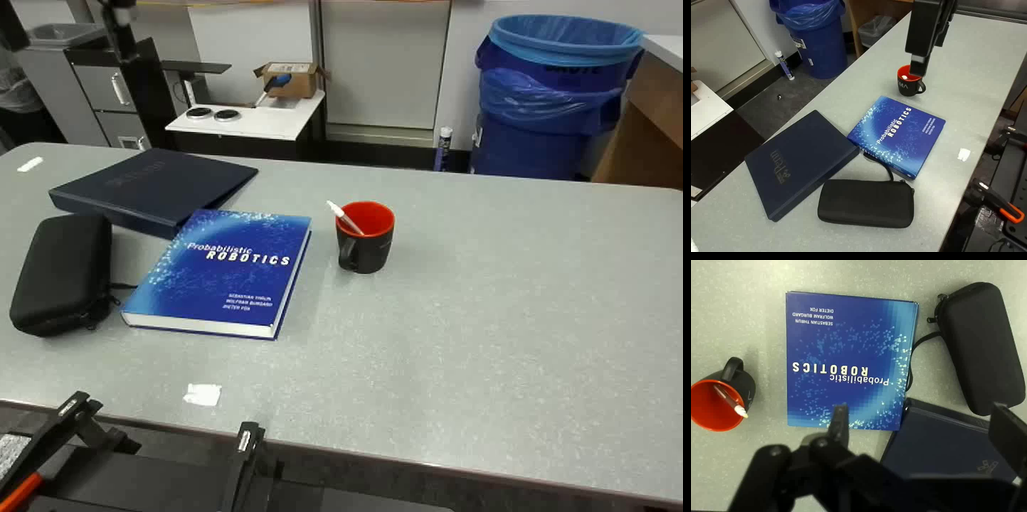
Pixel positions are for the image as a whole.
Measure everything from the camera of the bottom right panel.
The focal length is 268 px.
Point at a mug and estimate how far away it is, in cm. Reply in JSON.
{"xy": [712, 407], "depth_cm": 46.5}
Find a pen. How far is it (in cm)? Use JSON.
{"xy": [730, 399], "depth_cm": 43.2}
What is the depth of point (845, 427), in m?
0.138
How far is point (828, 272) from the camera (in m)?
0.431
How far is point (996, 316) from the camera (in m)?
0.414
